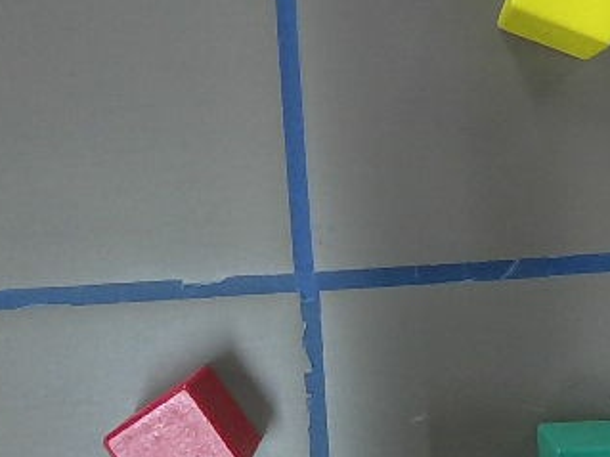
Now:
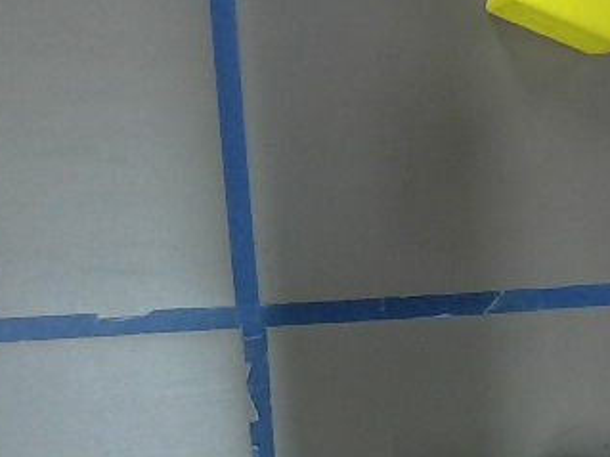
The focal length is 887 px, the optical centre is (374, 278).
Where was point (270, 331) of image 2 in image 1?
[323, 294]
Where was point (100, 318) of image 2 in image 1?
[184, 283]
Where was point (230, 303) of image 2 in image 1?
[290, 270]
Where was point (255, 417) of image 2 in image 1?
[309, 369]
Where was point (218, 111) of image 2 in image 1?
[281, 112]
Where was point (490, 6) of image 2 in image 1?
[501, 23]
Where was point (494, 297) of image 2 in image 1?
[510, 265]
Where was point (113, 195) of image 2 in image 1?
[196, 182]
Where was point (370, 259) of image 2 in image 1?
[405, 232]
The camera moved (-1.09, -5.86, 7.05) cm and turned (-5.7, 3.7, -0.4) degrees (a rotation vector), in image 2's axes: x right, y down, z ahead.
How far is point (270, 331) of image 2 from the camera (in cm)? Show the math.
Match in image 1: (323, 294)
Lens distortion: small
With the camera's turn undone = (323, 294) rotated by (5.7, -3.7, 0.4) degrees = (265, 205)
Shift in y = 205 - 331 = -126 px
Pixels from centre = 205 - 278 = -73 px
Depth = (focal length * move down - pixels from centre * move ahead) / shift = (887 * (-5.86) - (-73) * 7.05) / (-126) = (-5197.82 - (-514.65)) / (-126) = -4683.17 / (-126) = 37.2 cm
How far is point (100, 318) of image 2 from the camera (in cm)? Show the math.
Match in image 1: (184, 283)
Lens distortion: small
With the camera's turn undone = (184, 283) rotated by (5.7, -3.7, 0.4) degrees = (122, 192)
Shift in y = 192 - 318 = -126 px
Pixels from centre = 192 - 278 = -86 px
Depth = (focal length * move down - pixels from centre * move ahead) / shift = (887 * (-5.86) - (-86) * 7.05) / (-126) = (-5197.82 - (-606.3)) / (-126) = -4591.52 / (-126) = 36.4 cm
